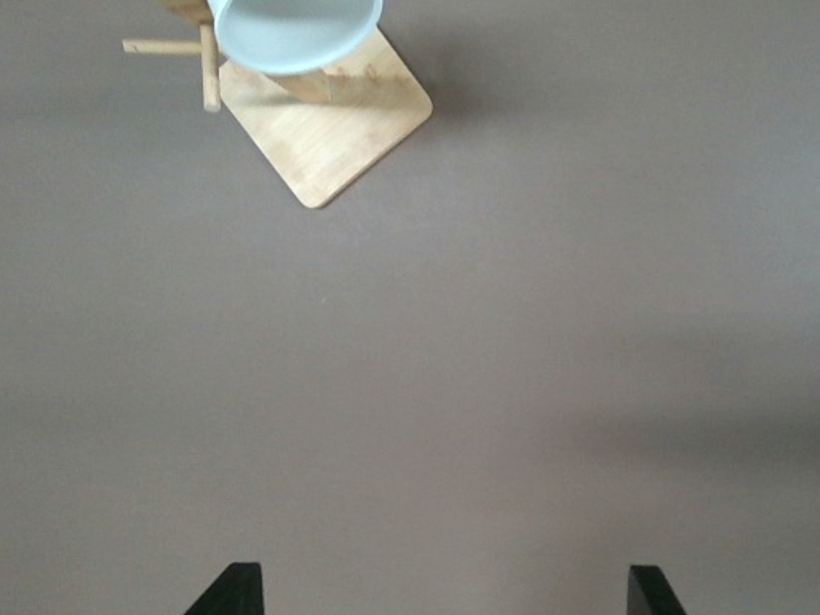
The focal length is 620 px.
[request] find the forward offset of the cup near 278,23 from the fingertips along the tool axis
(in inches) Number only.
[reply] 7.4
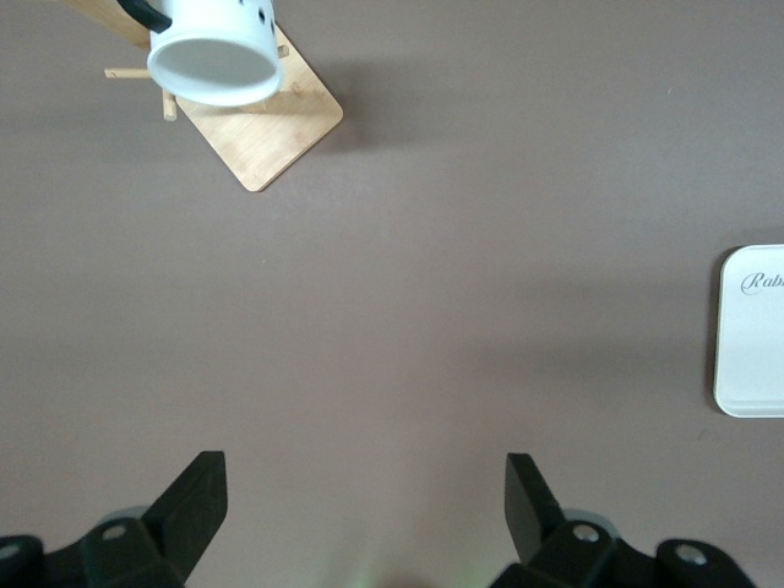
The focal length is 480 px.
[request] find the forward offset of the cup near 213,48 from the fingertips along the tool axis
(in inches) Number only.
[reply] 7.2
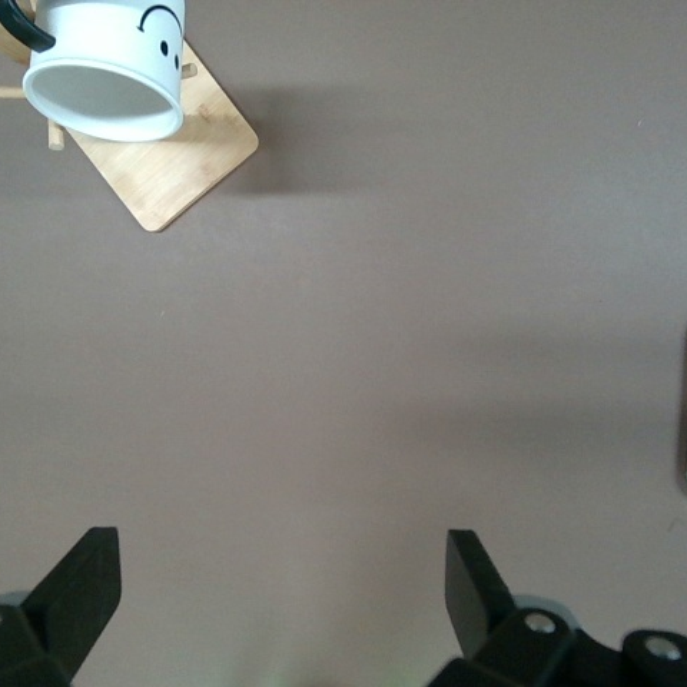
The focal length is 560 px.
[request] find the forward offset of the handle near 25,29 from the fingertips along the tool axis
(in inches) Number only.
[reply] 6.3
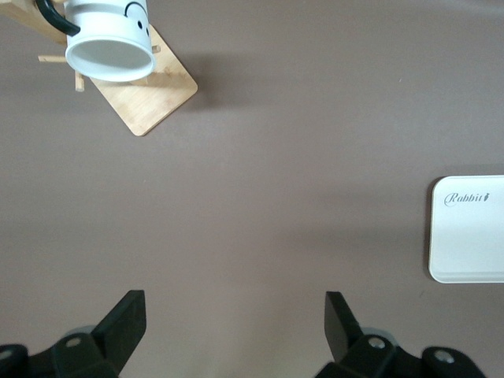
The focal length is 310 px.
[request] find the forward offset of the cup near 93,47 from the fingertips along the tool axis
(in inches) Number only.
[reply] 7.2
